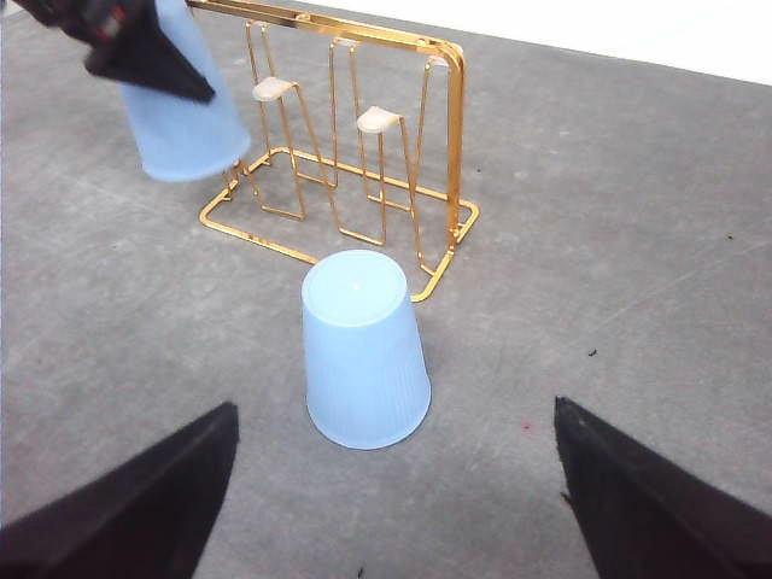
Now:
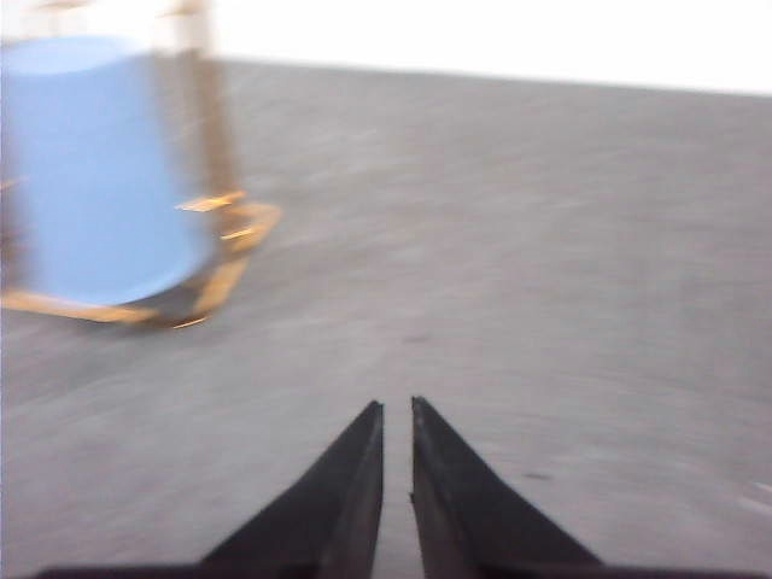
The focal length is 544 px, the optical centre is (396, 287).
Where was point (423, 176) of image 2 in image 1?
[619, 189]
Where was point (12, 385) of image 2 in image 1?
[295, 325]
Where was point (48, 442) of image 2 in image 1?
hidden
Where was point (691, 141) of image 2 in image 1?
out of view
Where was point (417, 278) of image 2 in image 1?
[595, 296]
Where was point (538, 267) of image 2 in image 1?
[711, 307]
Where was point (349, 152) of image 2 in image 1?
[553, 152]
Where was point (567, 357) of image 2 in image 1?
[715, 400]
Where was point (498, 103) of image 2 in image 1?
[714, 109]
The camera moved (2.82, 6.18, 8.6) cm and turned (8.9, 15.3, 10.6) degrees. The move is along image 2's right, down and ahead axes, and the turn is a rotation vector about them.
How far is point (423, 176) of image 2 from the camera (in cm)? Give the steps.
Same point in image 1: (619, 189)
Lens distortion: small
Without the rotation = (619, 189) rotated by (-8.9, -15.3, -10.6) degrees = (449, 255)
Shift in y = 255 - 176 = 79 px
Pixels from centre = 255 - 287 = -32 px
Depth = (focal length * move down - pixels from centre * move ahead) / shift = (544 * 6.18 - (-32) * 8.6) / 79 = (3361.92 - (-275.2)) / 79 = 3637.12 / 79 = 46.0 cm
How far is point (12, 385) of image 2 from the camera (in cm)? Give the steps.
Same point in image 1: (295, 325)
Lens distortion: small
Without the rotation = (295, 325) rotated by (-8.9, -15.3, -10.6) degrees = (147, 454)
Shift in x = 147 - 12 = 135 px
Pixels from centre = 147 - 396 = -249 px
Depth = (focal length * move right - pixels from centre * move ahead) / shift = (544 * 2.82 - (-249) * 8.6) / 135 = (1534.08 - (-2141.4)) / 135 = 3675.48 / 135 = 27.2 cm
